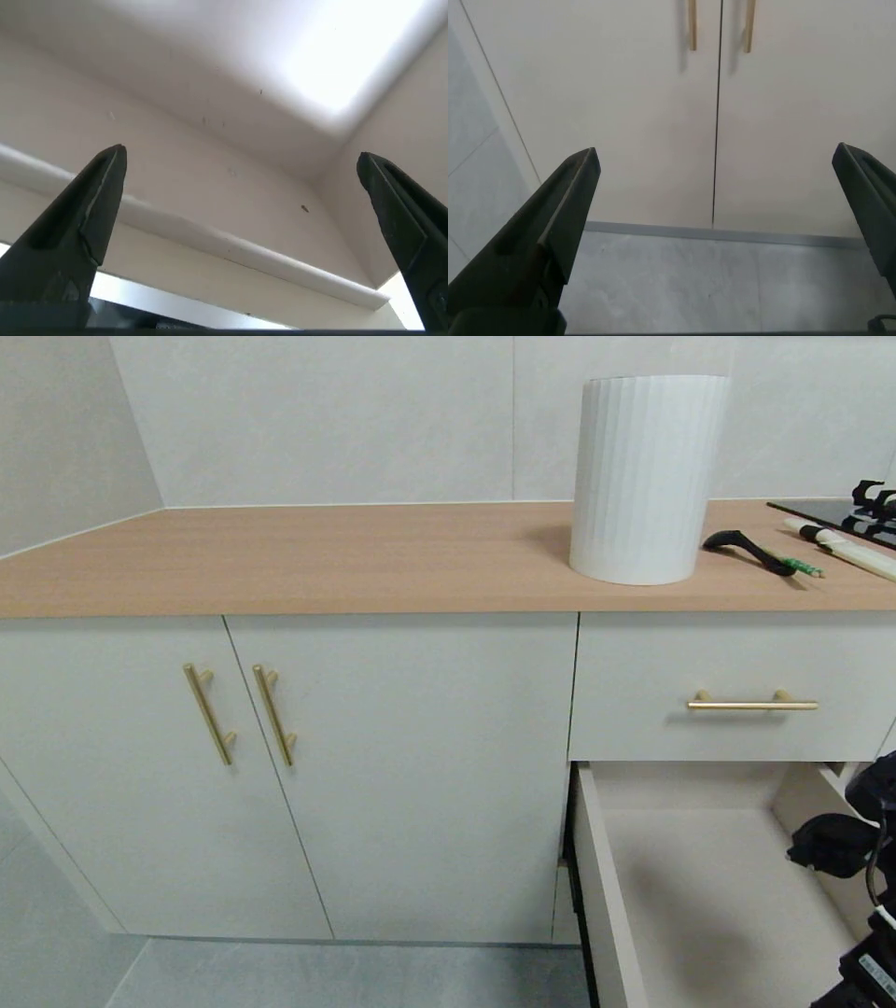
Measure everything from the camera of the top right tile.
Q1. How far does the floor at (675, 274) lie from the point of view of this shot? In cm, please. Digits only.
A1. 79.4

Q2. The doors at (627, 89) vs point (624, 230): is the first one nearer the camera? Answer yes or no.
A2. Yes.

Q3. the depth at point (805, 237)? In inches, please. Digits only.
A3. 31.8

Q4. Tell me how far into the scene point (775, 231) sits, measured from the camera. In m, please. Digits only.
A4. 0.727

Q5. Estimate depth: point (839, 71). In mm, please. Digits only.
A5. 467

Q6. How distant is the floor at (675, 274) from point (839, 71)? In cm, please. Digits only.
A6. 58.9

